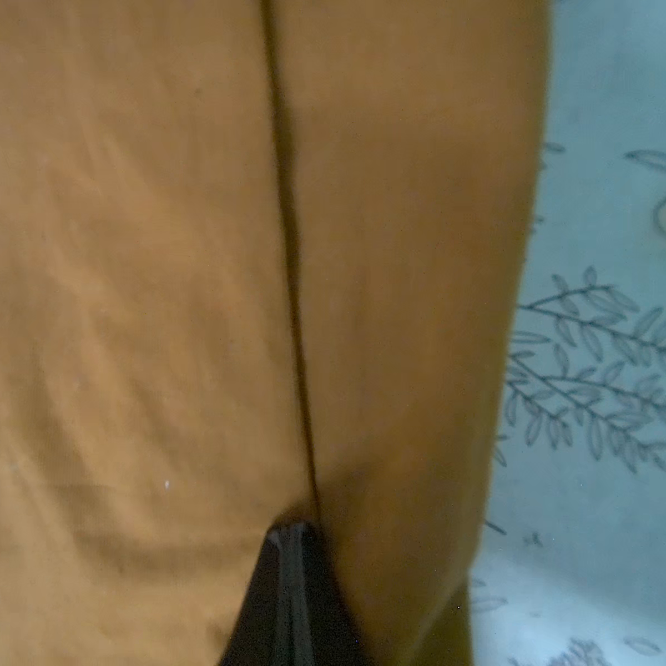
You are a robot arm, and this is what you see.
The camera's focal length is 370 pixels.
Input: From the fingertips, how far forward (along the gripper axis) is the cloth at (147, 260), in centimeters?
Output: 2.4 centimeters
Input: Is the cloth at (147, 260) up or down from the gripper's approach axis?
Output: up
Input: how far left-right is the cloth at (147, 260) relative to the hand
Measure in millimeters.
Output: left by 34 millimeters
